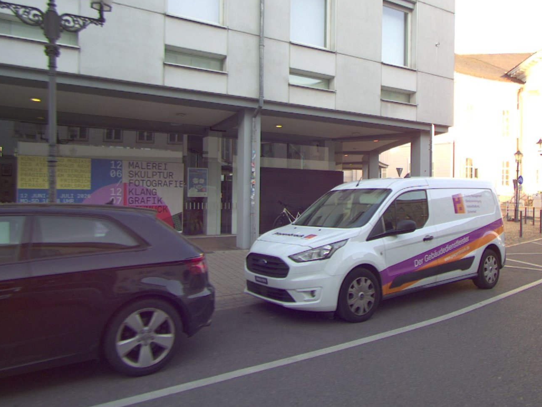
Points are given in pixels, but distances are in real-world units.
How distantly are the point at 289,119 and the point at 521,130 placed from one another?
130 feet

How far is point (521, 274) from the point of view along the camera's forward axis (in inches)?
297

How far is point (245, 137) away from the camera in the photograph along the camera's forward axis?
34.9 feet

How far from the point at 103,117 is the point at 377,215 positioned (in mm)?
9799

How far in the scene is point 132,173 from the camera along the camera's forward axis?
1208cm

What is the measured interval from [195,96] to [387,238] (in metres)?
6.25

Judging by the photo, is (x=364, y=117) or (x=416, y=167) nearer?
(x=364, y=117)

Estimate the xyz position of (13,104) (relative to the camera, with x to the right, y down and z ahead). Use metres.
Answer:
(-6.42, -2.40, 10.71)

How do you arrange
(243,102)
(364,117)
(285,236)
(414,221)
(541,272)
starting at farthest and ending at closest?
(364,117) > (243,102) > (541,272) > (414,221) > (285,236)

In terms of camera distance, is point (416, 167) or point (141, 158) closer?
point (141, 158)

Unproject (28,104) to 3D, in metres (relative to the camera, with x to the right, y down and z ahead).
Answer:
(-6.10, -2.42, 10.77)

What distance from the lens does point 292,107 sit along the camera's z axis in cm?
1098

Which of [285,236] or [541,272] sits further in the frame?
[541,272]

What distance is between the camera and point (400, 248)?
17.7 ft

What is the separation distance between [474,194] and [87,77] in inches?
309

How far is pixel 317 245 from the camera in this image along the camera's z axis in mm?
4996

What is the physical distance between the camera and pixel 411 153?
45.0 feet

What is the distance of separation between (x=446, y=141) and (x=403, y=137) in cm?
2668

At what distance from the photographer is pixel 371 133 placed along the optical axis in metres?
14.3

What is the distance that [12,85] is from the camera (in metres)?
9.04

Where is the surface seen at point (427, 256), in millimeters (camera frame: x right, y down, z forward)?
(2223, 718, 5727)

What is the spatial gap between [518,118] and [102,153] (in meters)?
44.3

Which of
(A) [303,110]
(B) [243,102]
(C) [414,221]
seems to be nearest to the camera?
(C) [414,221]
